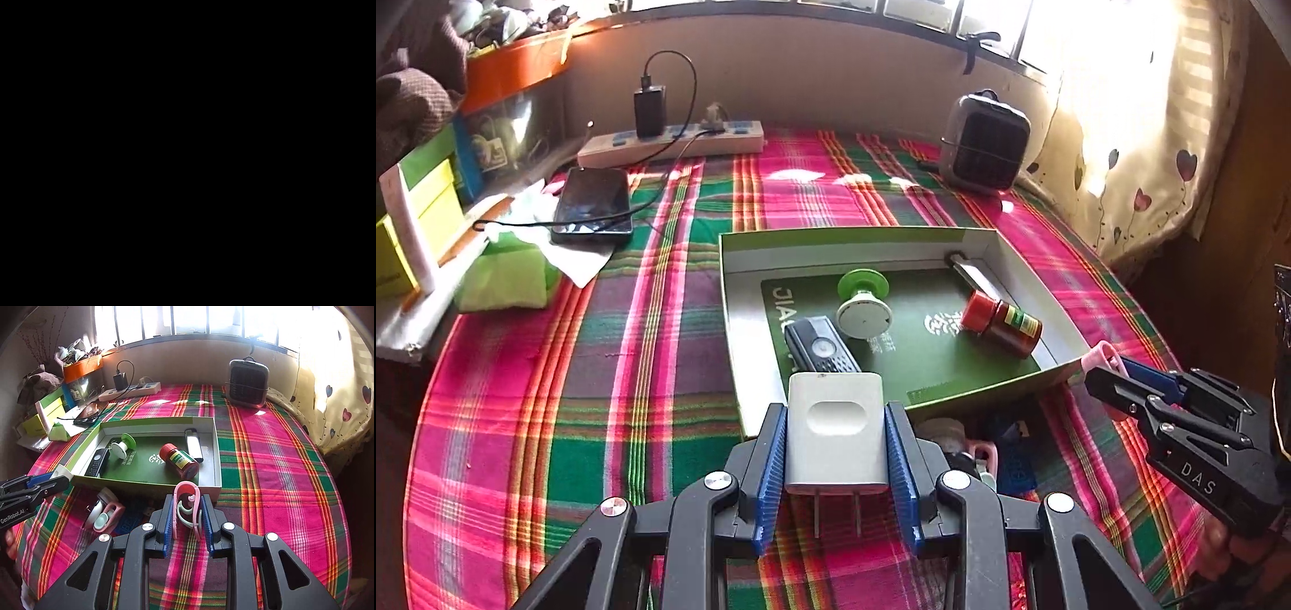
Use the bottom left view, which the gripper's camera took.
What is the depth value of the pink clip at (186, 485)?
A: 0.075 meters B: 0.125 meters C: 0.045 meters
B
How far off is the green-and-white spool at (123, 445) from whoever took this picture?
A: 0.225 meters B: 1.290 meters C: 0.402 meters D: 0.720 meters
A
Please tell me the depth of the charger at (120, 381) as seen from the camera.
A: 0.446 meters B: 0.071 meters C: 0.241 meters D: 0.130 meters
A
